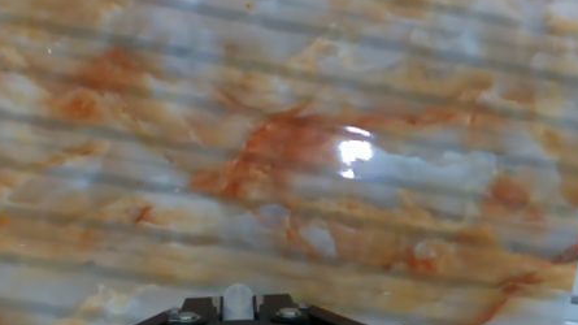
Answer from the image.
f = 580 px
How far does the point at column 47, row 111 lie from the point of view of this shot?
0.490 metres.

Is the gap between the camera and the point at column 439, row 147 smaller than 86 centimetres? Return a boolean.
true

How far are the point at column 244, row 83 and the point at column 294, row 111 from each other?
Around 0.050 metres.

